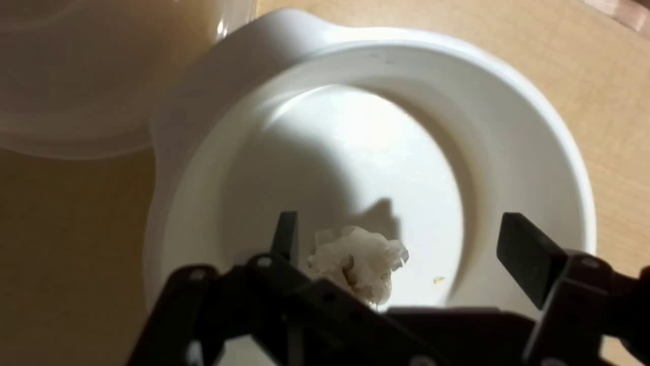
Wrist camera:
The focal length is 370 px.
From the lens, the thin crumpled paper at x=373, y=258 is about 216 mm away.
Of the pair the white two-handled bowl at x=507, y=127 and point x=172, y=249, the one farther out is the white two-handled bowl at x=507, y=127.
Judging by eye, point x=472, y=151 is 247 mm from the camera.
The distance between the lens and point x=74, y=140 is 203 mm.
